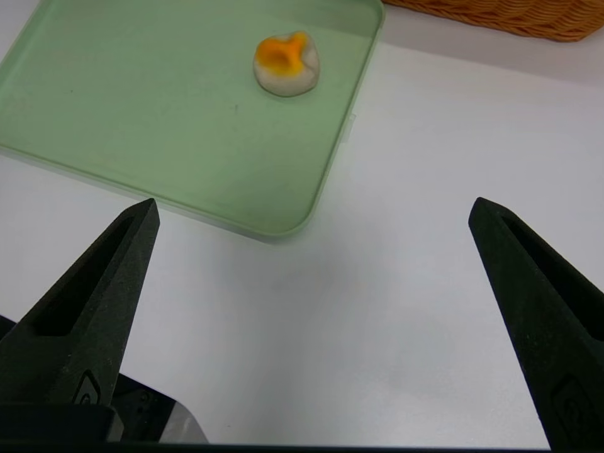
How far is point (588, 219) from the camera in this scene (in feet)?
1.088

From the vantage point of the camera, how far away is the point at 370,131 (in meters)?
0.372

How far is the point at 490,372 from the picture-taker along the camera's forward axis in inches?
11.90

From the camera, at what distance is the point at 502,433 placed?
28.9 centimetres

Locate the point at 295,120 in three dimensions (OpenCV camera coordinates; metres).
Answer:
(-0.007, -0.098, 0.380)

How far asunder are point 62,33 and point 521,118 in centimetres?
48.2

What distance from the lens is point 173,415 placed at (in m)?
0.313

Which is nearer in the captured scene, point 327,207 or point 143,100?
point 327,207

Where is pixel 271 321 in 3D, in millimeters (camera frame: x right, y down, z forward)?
(-25, 76, 326)

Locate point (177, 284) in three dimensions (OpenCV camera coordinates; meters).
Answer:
(-0.106, 0.049, 0.342)

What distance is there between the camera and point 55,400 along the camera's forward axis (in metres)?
0.061

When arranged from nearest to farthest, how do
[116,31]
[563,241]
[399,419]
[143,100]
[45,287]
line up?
[399,419] < [563,241] < [45,287] < [143,100] < [116,31]

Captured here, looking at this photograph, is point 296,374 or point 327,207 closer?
point 296,374

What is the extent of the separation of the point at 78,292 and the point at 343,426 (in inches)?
10.37

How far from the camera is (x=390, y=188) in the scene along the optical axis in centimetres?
35.3

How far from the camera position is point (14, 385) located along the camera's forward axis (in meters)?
0.061

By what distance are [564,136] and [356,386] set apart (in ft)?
0.887

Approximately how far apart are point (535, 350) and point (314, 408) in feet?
0.795

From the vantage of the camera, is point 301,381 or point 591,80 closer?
point 301,381

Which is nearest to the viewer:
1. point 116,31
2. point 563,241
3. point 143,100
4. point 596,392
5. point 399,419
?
point 596,392

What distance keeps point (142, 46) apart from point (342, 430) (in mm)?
415

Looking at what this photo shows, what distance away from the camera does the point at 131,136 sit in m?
0.391

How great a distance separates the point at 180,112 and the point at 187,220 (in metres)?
0.113
